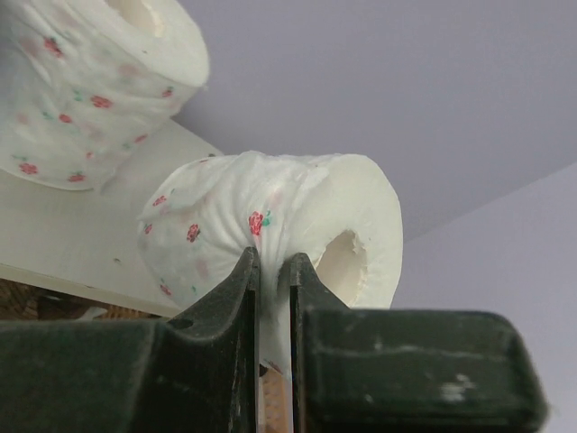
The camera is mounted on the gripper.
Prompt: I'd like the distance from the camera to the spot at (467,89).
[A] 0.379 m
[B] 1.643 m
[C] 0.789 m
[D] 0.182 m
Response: A

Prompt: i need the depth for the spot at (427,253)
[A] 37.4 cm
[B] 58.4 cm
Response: B

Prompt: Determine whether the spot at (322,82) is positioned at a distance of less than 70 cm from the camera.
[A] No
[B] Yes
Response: B

